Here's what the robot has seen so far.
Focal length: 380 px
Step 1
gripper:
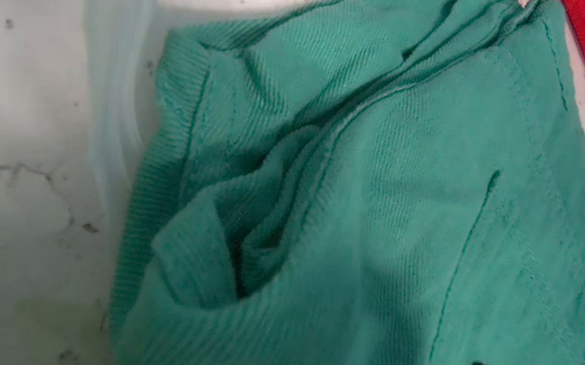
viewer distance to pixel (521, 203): 18.6 cm
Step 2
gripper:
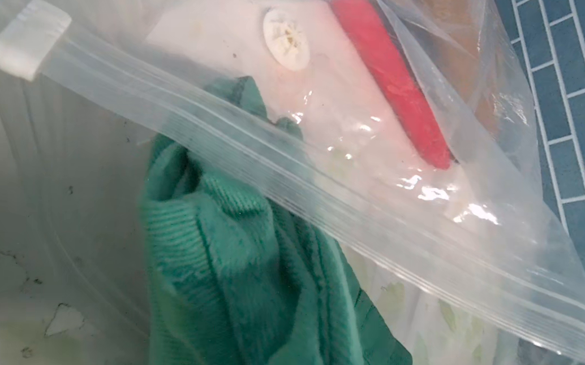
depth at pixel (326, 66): 34.5 cm
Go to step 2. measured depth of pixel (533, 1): 63.8 cm
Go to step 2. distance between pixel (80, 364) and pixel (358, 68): 29.2 cm
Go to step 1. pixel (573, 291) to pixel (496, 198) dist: 9.0 cm
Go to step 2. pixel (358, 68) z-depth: 35.4 cm
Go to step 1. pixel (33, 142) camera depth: 9.5 cm
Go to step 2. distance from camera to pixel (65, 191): 21.0 cm
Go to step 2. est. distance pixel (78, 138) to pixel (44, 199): 3.5 cm
